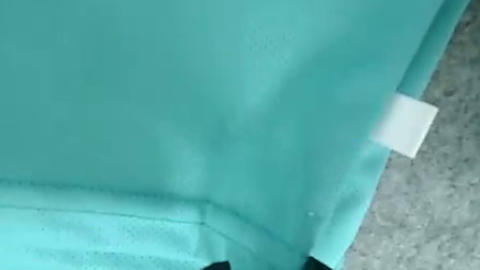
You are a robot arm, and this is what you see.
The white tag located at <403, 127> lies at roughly 0.130 meters from the camera.
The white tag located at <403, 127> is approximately 0.013 meters in width.
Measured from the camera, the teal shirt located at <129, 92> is 0.120 meters away.
